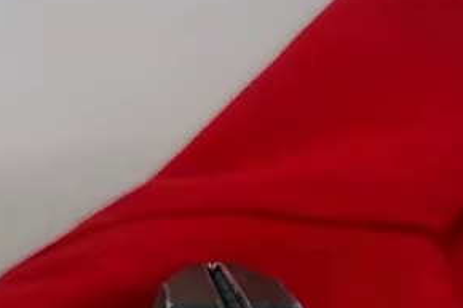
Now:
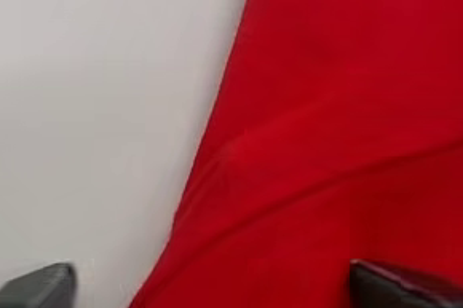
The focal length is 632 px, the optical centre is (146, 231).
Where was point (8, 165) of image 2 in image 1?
out of view
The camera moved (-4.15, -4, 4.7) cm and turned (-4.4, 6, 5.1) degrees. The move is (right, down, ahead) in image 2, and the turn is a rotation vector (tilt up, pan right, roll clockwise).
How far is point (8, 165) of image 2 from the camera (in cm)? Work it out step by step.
Same point in image 1: out of view, so can't triangulate
Estimated depth: about 11.2 cm
